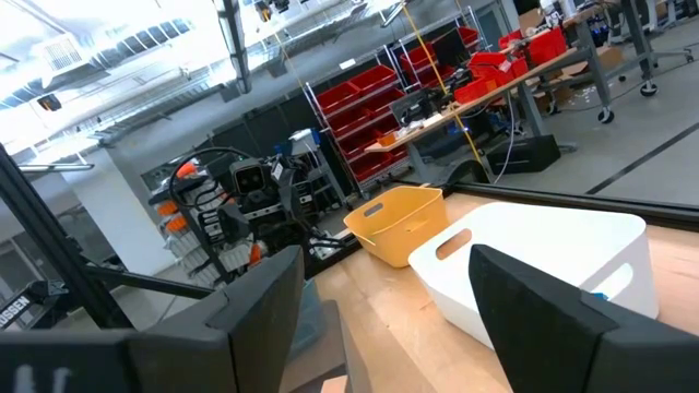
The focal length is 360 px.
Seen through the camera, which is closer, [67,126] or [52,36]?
[52,36]

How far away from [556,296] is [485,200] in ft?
2.012

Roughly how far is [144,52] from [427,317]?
4.218 metres

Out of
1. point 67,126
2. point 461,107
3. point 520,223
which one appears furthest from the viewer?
point 67,126

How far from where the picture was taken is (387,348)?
1.316 ft

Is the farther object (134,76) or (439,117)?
(134,76)

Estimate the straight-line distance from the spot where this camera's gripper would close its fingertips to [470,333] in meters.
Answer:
0.287

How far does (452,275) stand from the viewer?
42.0 centimetres

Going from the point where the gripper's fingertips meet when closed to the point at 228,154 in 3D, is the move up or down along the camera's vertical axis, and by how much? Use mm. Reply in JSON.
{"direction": "up", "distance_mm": 97}

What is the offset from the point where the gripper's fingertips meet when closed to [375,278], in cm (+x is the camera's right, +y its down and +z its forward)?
(2.8, 11.2, 46.7)

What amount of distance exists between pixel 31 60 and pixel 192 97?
147.3 cm

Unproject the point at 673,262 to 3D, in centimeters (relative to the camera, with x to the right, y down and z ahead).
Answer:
(29.3, 5.8, 31.8)

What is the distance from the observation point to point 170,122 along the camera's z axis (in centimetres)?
452.8

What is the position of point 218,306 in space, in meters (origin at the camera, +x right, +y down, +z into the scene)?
(-0.025, 0.020, 0.067)

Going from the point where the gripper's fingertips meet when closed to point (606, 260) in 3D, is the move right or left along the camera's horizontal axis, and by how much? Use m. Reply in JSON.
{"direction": "right", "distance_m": 0.171}

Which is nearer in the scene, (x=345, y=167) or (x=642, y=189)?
(x=642, y=189)

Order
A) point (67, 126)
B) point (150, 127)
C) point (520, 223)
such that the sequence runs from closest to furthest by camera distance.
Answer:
point (520, 223) < point (67, 126) < point (150, 127)

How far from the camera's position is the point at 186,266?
2.741 meters

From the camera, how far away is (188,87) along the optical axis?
420.1cm

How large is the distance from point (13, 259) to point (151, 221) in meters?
1.548

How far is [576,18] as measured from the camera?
2.783m

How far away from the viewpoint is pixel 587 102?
3.466 metres

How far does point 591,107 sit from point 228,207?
12.891ft

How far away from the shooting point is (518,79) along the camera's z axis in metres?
2.576

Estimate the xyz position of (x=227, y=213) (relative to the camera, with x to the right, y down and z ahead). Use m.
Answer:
(-0.182, 0.022, 0.517)

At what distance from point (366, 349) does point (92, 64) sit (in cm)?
419.5

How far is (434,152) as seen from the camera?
326.9cm
